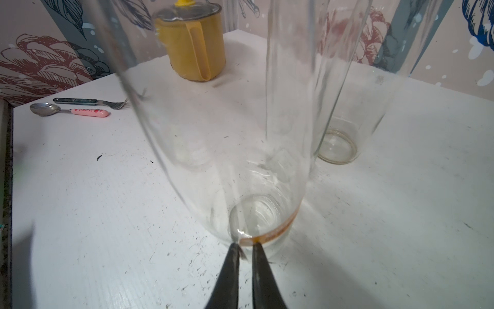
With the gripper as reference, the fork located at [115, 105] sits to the left.
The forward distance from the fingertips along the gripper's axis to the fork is 321 millimeters.
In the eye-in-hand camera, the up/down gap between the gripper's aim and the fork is 3 millimeters up.
